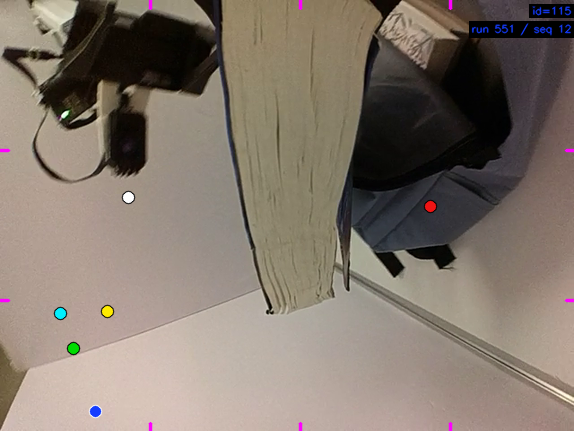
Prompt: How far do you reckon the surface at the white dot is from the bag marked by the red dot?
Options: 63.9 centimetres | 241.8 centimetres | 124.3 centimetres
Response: 63.9 centimetres

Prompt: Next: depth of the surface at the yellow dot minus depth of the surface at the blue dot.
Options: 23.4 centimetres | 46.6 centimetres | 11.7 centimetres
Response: 23.4 centimetres

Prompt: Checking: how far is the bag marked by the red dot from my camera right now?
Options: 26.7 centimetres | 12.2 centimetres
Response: 26.7 centimetres

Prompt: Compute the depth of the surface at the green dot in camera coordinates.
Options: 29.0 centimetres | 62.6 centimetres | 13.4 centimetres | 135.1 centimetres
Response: 62.6 centimetres

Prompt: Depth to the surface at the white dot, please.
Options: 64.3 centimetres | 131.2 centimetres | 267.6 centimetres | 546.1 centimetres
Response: 64.3 centimetres

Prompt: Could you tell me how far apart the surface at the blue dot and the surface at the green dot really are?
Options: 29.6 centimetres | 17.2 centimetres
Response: 29.6 centimetres

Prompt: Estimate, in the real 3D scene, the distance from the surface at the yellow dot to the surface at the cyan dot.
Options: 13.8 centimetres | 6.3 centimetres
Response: 13.8 centimetres

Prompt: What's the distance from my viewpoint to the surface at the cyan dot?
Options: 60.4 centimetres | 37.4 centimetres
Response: 60.4 centimetres

